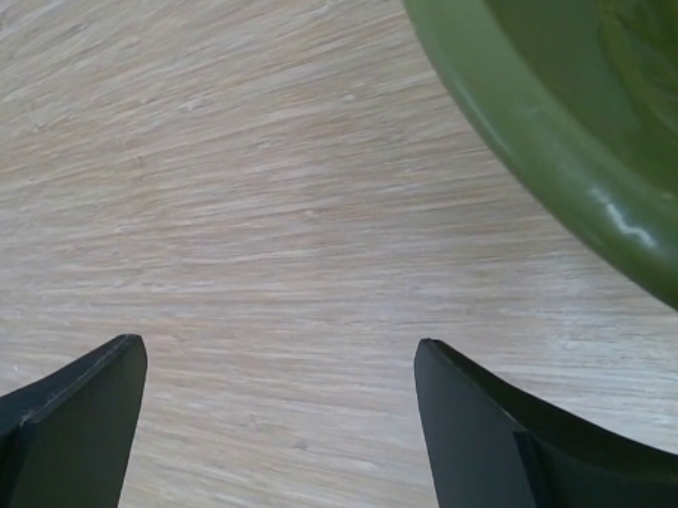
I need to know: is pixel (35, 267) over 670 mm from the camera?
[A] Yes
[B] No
[B]
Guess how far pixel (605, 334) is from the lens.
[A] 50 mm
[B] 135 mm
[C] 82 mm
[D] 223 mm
[D]
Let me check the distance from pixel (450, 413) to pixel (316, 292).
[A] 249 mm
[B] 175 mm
[B]
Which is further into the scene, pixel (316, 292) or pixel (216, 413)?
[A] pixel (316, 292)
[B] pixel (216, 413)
[B]
